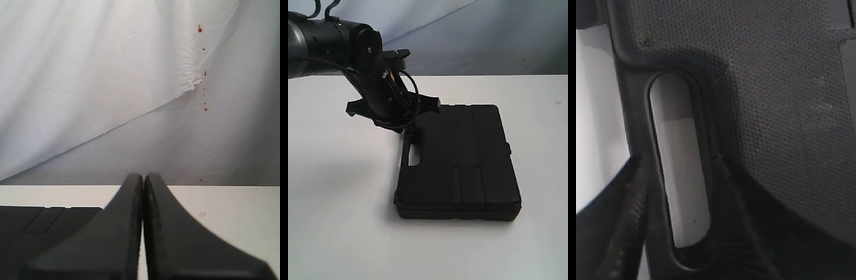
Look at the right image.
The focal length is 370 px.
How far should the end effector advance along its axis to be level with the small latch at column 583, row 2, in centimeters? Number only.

10.1

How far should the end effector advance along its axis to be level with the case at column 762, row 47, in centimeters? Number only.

7.5

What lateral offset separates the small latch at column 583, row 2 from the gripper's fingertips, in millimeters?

left 52

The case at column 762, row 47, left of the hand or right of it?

right

